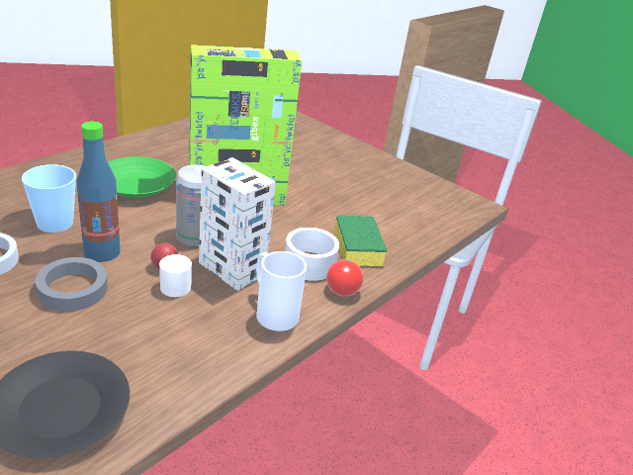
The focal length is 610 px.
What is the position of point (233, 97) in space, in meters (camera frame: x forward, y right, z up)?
(1.076, -0.147, 0.248)

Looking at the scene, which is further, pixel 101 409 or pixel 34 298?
pixel 34 298

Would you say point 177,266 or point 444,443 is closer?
point 177,266

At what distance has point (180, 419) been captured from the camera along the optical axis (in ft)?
2.49

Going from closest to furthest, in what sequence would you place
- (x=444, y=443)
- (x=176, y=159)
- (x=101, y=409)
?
1. (x=101, y=409)
2. (x=176, y=159)
3. (x=444, y=443)

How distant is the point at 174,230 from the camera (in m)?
1.10

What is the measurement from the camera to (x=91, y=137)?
0.89m

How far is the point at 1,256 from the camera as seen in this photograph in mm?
937

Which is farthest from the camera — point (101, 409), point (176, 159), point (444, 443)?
point (444, 443)

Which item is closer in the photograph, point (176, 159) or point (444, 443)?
point (176, 159)

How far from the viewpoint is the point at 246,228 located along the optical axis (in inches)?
36.33

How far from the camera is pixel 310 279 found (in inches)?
40.53

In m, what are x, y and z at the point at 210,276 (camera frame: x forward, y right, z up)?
(1.004, -0.177, -0.065)

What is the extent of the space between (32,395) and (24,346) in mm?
96

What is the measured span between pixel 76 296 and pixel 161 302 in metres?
0.12

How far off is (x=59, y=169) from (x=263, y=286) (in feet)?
1.49

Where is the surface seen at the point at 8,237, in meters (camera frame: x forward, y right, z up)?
(0.981, -0.507, 0.001)

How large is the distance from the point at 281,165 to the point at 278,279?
0.37m

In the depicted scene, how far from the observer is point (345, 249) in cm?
106.8

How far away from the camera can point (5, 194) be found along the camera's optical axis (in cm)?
112.8

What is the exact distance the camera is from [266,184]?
913mm

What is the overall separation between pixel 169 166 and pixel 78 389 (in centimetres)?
58.0

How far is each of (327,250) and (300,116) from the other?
2.120ft
